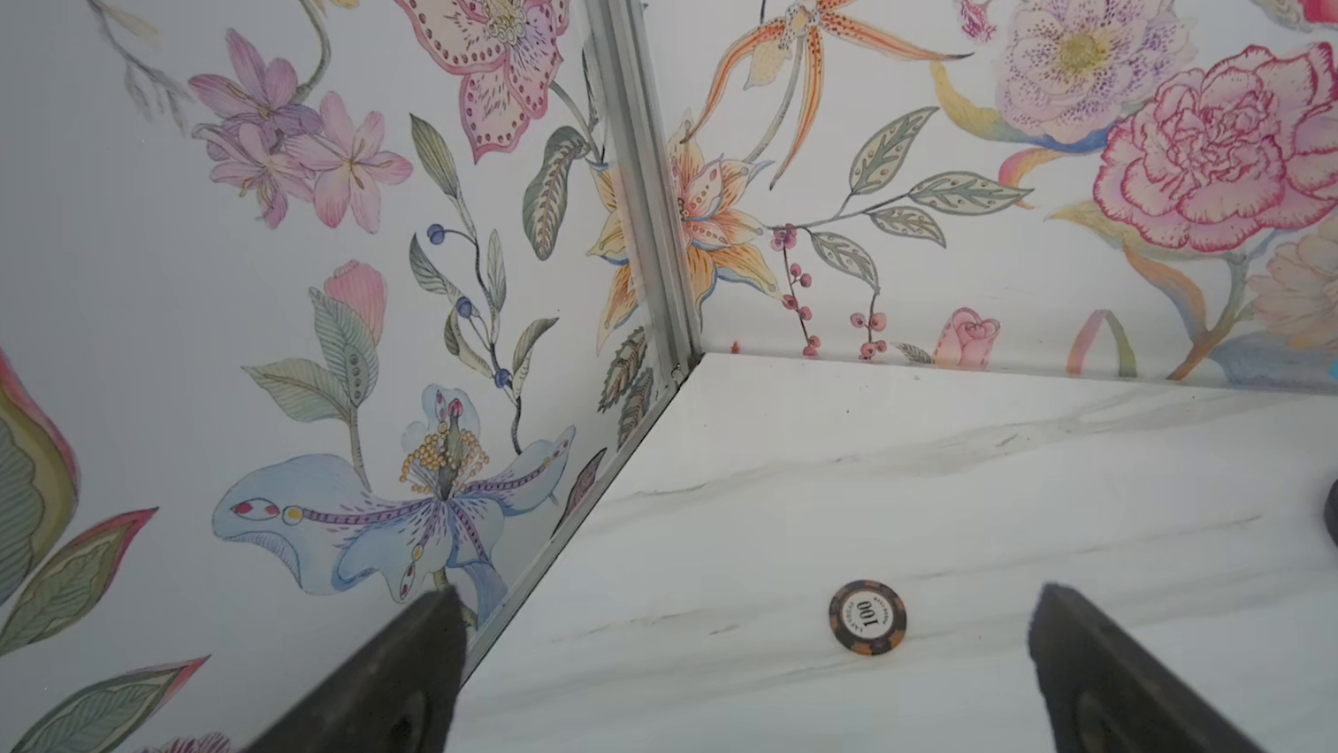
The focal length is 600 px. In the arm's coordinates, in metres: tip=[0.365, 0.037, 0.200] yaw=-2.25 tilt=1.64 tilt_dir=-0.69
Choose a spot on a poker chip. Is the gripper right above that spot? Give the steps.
Poker chip: pixel (867, 609)
Spot straight below the gripper: below the image
Gap right in the image ≈ 0.039 m
Gap up in the image ≈ 0.163 m
Image right, in the arm's axes = (cos(yaw), sin(yaw)) = (cos(-2.25), sin(-2.25)) = (-0.628, -0.778)
Image up, in the arm's axes = (-sin(yaw), cos(yaw)) = (0.778, -0.628)
Move = gap right * image right + gap up * image up = 0.039 * (-0.628, -0.778) + 0.163 * (0.778, -0.628) = (0.102, -0.133) m
New position = tip + move = (0.365, 0.037) + (0.102, -0.133) = (0.467, -0.096) m
Distance to move = sqrt(0.102^2 + (-0.133)^2) = 0.168 m
Lined up (within 0.02 m)? 0.168 >= 0.02, so no
